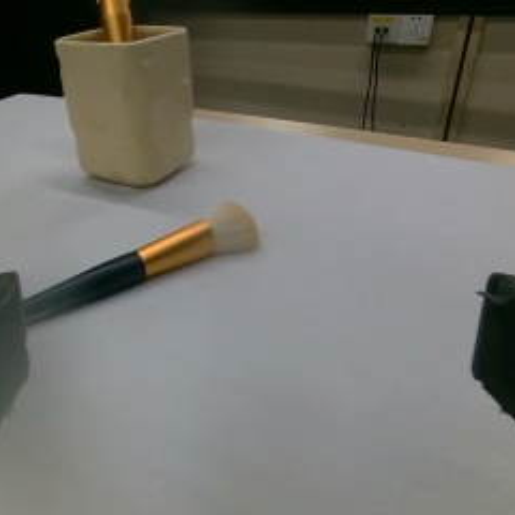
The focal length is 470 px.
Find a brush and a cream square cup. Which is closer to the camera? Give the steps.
Brush: pixel (222, 232), depth ≈ 27.5 cm
Cream square cup: pixel (127, 80), depth ≈ 32.0 cm
Depths: 27.5 < 32.0
Answer: brush
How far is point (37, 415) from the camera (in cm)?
19.2
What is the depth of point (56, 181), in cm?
39.5
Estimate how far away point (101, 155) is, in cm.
36.4
